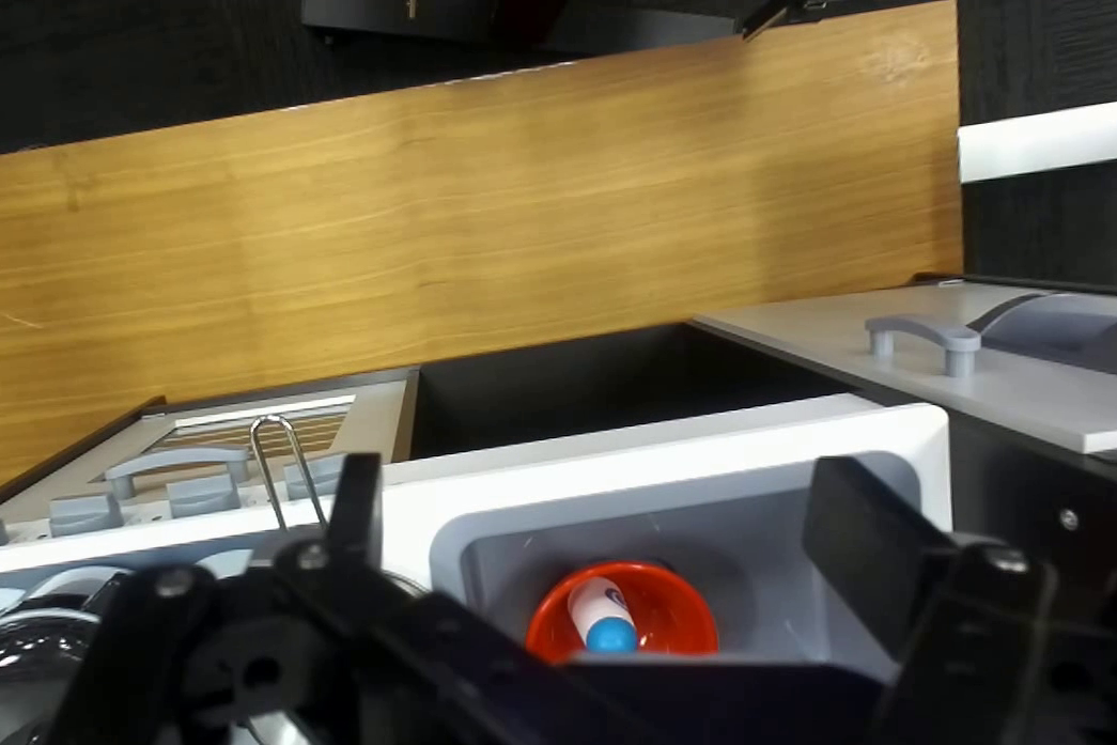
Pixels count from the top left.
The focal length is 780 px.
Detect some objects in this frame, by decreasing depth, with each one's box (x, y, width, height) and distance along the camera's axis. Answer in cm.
1. red bowl: [526, 561, 192, 103]; 45.0 cm
2. white and blue bottle: [568, 577, 70, 76]; 44.3 cm

